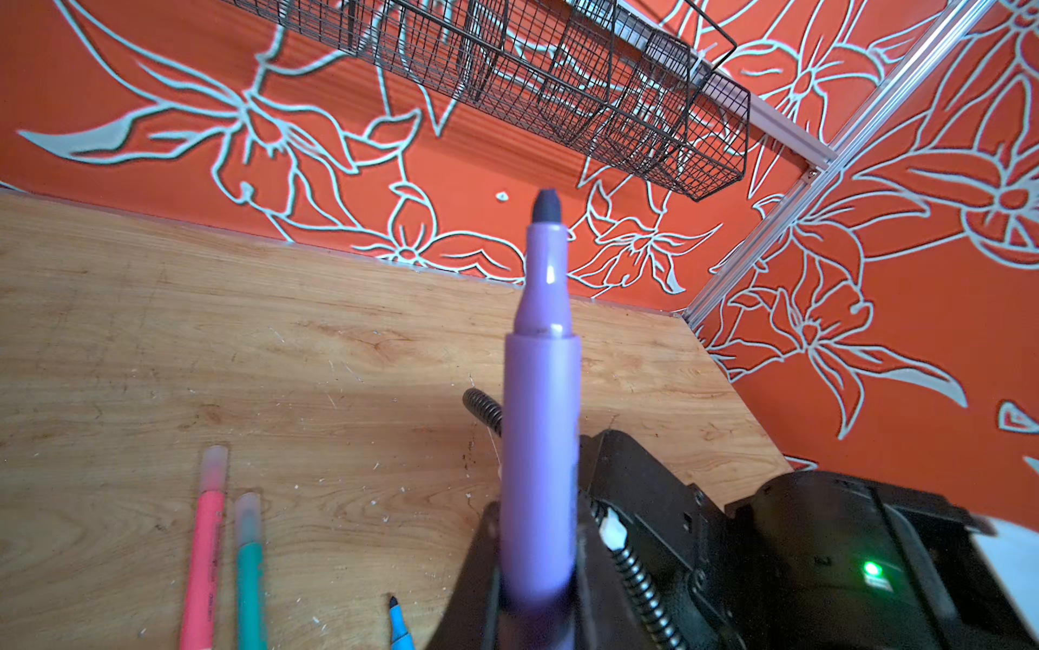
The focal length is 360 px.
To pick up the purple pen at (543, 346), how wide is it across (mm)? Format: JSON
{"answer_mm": 14}

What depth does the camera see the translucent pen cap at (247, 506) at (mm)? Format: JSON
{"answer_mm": 280}

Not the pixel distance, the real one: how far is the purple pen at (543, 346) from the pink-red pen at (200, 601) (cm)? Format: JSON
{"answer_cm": 32.0}

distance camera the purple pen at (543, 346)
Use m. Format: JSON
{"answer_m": 0.063}

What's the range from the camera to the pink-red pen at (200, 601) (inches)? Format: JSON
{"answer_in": 9.2}

